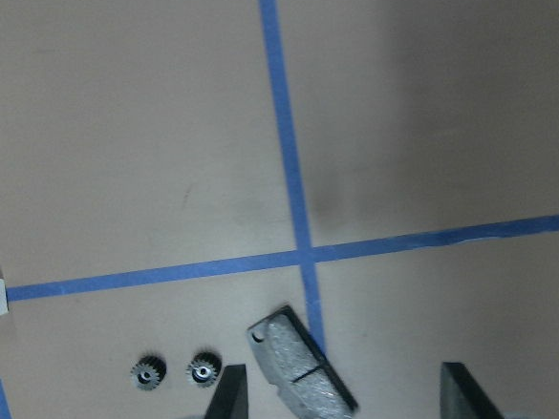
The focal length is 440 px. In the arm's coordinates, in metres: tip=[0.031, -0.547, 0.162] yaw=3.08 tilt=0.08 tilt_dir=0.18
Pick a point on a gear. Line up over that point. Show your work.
Gear: pixel (147, 374)
Going straight down, the gripper lands at: (344, 284)
Offset right in the image ≈ -0.143 m
Offset up in the image ≈ -0.067 m
Image right, in the arm's axes = (cos(yaw), sin(yaw)) = (cos(3.08), sin(3.08)) = (-0.998, 0.062)
Image up, in the arm's axes = (-sin(yaw), cos(yaw)) = (-0.062, -0.998)
Move = offset right * image right + offset up * image up = -0.143 * (-0.998, 0.062) + (-0.067) * (-0.062, -0.998) = (0.147, 0.058) m
Goal = tip + move = (0.031, -0.547) + (0.147, 0.058) = (0.178, -0.489) m
Length of the move = sqrt(0.147^2 + 0.058^2) = 0.158 m
Already lined up (within 0.02 m)? 0.158 >= 0.02, so no
